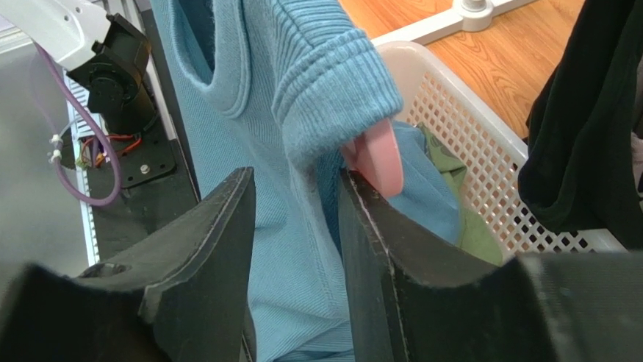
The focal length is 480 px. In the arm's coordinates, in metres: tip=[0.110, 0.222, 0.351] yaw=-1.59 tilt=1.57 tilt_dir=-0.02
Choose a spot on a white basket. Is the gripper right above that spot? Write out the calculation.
White basket: at (443, 105)
Going straight down, the gripper lands at: (296, 178)
Error right in the picture ≈ 0.129 m
Error up in the picture ≈ 0.252 m
Picture right, in the arm's axes = (cos(yaw), sin(yaw)) = (cos(-1.59), sin(-1.59)) = (-0.019, -1.000)
Picture up, in the arm's axes = (-sin(yaw), cos(yaw)) = (1.000, -0.019)
Move = error right · picture right + error up · picture up = 0.129 · (-0.019, -1.000) + 0.252 · (1.000, -0.019) = (0.250, -0.134) m
Target = tip + move = (0.110, 0.222) + (0.250, -0.134) = (0.360, 0.088) m
Distance to move = √(0.250² + (-0.134)²) = 0.284 m
Lined up (within 0.02 m)? 0.284 ≥ 0.02, so no
